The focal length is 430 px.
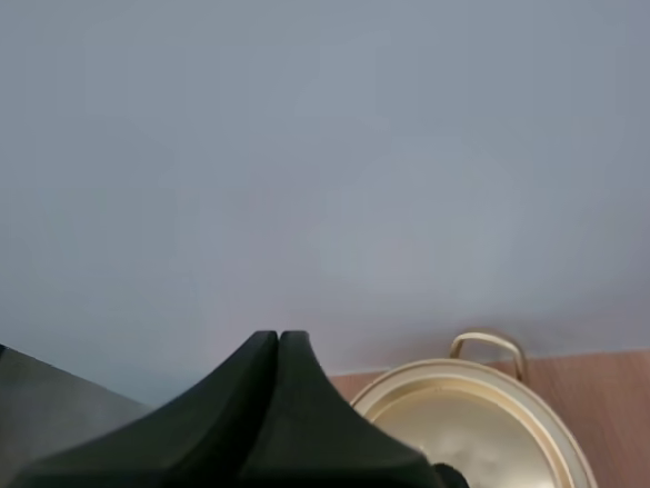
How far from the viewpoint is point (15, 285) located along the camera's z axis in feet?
1.01

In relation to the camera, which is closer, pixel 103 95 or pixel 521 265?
pixel 103 95

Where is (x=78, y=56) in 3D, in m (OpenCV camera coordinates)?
(-0.094, -0.071, 0.162)

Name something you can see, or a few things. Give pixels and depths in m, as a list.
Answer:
- lidded pot (487, 442): 0.281 m

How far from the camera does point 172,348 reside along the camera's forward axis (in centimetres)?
39.3

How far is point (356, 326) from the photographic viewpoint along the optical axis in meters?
0.34

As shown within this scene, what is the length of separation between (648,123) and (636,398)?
0.25 metres

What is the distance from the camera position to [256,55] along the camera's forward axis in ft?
0.52

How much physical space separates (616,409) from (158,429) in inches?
14.64

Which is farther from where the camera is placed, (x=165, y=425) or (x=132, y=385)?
(x=132, y=385)

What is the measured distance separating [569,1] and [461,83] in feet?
0.14

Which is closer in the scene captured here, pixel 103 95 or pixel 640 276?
pixel 103 95

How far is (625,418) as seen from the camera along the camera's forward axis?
32.1cm

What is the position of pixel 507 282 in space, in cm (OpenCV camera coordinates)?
(11.9, 2.5, 28.0)

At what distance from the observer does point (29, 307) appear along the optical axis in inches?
13.28

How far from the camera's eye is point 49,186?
0.729 feet

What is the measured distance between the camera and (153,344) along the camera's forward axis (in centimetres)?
38.8
